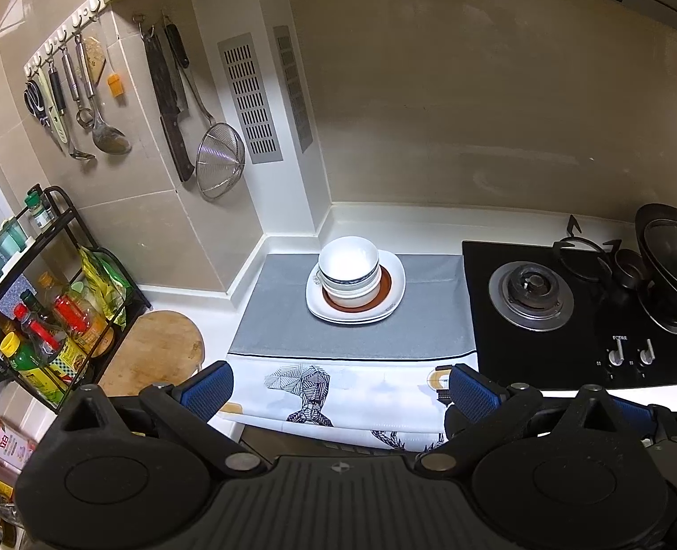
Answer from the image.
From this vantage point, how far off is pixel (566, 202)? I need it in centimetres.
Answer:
76 cm.
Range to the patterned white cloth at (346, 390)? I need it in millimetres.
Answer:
589 mm, roughly.
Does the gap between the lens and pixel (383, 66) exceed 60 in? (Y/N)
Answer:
N
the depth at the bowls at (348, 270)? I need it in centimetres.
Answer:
It's 68 cm away.
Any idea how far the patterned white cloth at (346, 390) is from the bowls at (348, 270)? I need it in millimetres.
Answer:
Best guess: 236 mm.
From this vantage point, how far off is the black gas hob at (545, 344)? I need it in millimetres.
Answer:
574 mm.
